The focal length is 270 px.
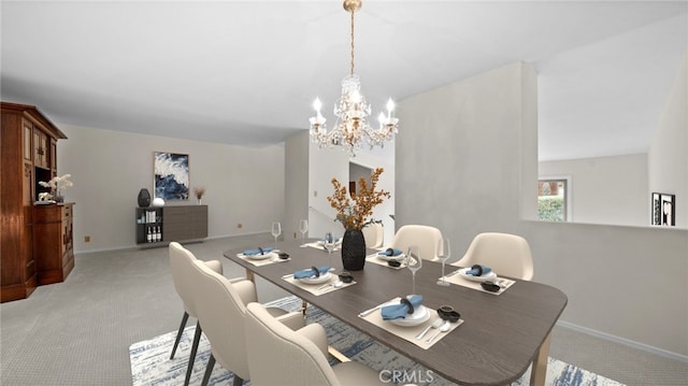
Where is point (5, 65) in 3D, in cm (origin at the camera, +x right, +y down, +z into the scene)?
(-327, -124, 260)

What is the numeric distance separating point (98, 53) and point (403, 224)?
3.69 m

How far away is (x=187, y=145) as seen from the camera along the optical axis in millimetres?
6219

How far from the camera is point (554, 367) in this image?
6.02ft

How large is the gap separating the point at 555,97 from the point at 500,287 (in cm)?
310

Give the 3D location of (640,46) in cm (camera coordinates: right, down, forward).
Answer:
(252, -125, 229)

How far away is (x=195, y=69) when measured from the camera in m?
2.78

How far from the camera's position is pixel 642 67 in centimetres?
259

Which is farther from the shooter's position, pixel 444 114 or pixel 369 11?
pixel 444 114

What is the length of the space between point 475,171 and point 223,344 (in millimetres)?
2806

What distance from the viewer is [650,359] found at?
6.31 ft

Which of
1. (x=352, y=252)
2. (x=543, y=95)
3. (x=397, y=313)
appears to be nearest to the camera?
(x=397, y=313)

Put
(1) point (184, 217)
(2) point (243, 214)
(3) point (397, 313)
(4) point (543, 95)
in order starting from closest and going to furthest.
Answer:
(3) point (397, 313) < (4) point (543, 95) < (1) point (184, 217) < (2) point (243, 214)

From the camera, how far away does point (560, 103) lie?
3.46 m

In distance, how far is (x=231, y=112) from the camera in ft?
13.8

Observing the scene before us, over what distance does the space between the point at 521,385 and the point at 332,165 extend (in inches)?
188

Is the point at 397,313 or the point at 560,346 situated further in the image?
the point at 560,346

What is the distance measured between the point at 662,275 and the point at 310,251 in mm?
2656

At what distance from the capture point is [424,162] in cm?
344

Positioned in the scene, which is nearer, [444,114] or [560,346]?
[560,346]

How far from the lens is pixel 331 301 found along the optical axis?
1.26 m

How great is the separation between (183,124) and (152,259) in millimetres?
2449

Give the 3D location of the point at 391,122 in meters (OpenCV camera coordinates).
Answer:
(0.41, -0.61, 2.30)
